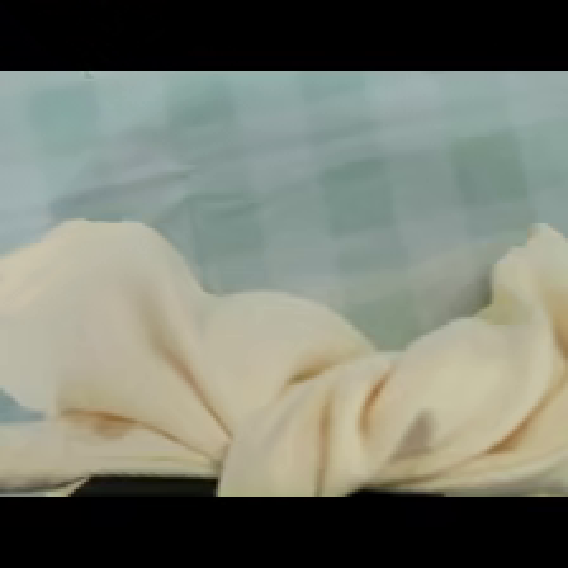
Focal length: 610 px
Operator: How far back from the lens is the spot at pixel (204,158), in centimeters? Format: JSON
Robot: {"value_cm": 35.7}
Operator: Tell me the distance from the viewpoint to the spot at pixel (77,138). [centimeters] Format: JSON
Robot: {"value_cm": 35.8}
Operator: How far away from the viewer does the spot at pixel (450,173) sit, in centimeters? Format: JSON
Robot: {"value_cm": 35.8}
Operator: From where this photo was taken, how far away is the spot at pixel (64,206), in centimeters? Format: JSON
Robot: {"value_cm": 35.6}
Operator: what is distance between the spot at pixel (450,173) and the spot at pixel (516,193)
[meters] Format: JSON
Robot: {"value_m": 0.040}
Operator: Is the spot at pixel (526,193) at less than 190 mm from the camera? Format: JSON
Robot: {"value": false}
